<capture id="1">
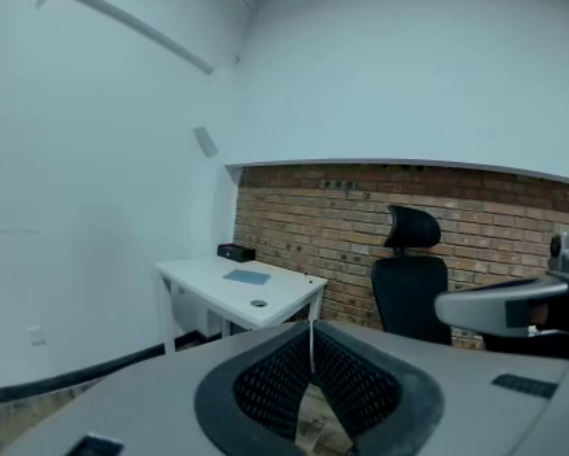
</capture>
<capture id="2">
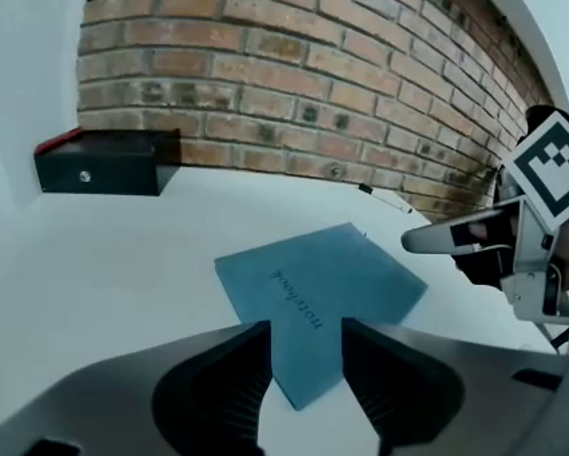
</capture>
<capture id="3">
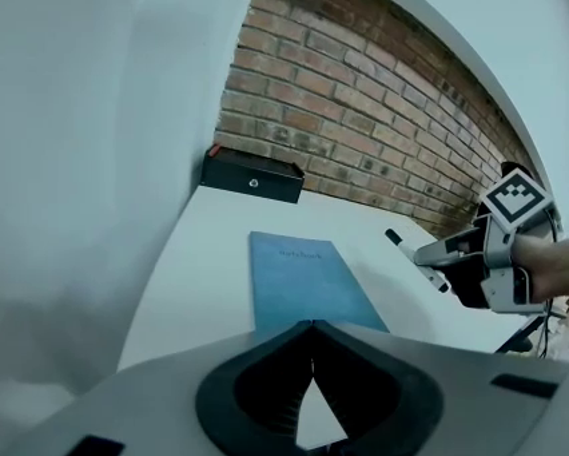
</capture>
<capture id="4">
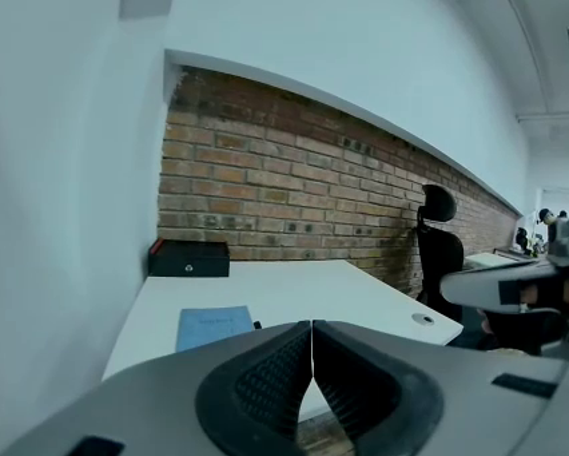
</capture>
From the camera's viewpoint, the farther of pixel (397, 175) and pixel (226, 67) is pixel (397, 175).
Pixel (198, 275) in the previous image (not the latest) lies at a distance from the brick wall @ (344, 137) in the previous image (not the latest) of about 23.1 inches.
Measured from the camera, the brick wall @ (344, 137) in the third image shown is 23.6 inches away.
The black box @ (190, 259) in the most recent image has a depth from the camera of 23.1 inches.
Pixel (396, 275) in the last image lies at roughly 46.1 inches from the camera.
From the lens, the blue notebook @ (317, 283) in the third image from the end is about 8.4 inches away.
